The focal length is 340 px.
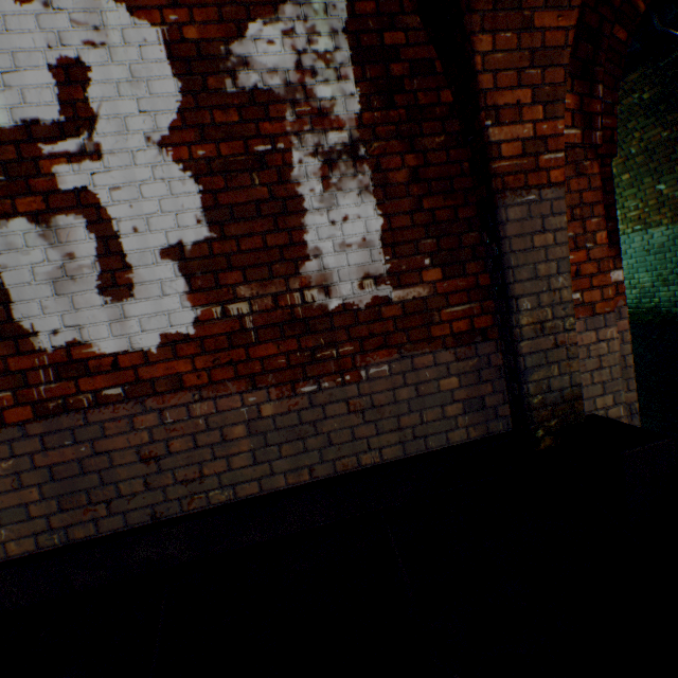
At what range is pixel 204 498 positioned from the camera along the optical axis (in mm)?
2059

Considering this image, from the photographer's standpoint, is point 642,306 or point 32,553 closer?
point 32,553

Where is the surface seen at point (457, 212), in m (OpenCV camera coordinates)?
(0.78, -0.83, 2.23)

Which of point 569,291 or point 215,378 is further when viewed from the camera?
point 569,291

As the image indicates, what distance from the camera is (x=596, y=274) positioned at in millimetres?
2312

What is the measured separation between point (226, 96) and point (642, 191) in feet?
23.0

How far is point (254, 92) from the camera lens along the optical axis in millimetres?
1984

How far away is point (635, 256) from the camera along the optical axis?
6.13m

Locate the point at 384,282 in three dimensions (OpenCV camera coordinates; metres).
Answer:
(0.29, -0.36, 2.17)

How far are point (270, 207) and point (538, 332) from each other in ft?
6.06

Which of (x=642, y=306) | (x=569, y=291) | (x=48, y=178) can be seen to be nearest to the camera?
(x=48, y=178)

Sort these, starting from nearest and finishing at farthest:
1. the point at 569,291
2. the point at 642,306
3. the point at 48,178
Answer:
the point at 48,178 → the point at 569,291 → the point at 642,306

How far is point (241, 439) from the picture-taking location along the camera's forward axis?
2.08 metres

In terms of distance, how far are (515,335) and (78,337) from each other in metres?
2.59

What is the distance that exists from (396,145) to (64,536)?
3.05 meters

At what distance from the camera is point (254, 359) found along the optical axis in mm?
2064

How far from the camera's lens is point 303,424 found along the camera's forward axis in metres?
2.13

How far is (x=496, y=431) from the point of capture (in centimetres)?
236

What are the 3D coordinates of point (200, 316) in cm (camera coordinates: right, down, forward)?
(-82, -13, 200)

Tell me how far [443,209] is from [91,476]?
268cm

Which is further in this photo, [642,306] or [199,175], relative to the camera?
[642,306]

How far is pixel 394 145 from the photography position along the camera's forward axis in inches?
84.1

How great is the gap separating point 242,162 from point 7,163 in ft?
3.96
